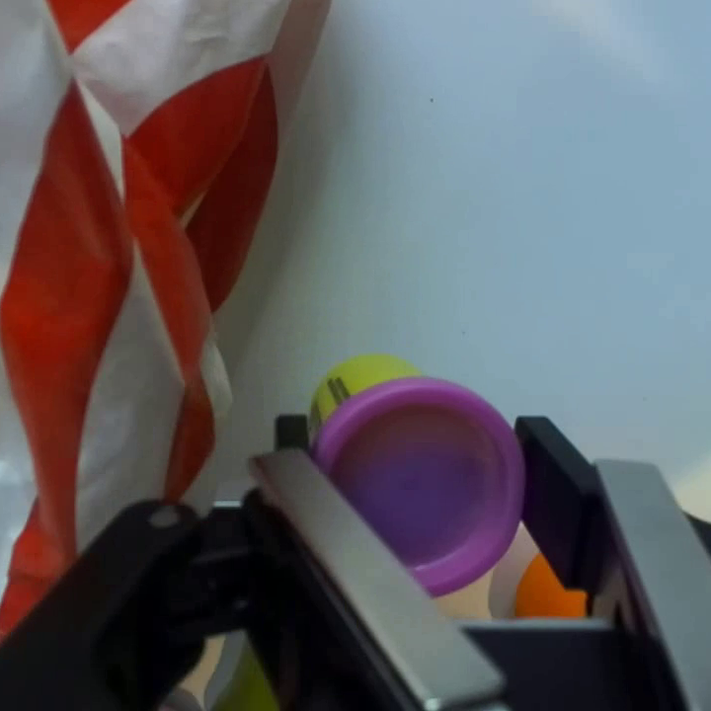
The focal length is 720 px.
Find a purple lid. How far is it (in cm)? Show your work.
Position in the image: (418, 450)
Edges: (366, 390), (505, 550)
Size in the image = √((505 − 366)² + (550 − 390)²) = 212 px
Real size ≈ 4.7 cm
Depth = focal length × real size / size in the image = 720 × 4.7 / 212 = 16.0 cm
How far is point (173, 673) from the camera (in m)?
0.11
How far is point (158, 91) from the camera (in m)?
0.15
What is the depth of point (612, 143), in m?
0.22
